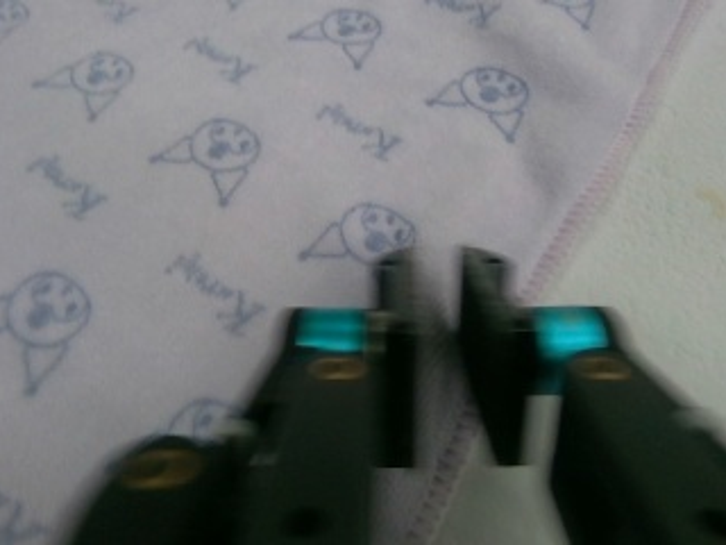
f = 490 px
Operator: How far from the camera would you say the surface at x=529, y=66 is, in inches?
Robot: 5.9 in
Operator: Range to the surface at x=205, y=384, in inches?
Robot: 3.6 in
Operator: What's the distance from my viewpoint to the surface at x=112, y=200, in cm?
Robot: 11.4 cm
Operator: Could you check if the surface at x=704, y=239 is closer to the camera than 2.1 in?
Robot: no
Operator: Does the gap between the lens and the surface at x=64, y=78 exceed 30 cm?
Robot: no
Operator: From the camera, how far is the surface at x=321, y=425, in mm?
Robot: 60 mm
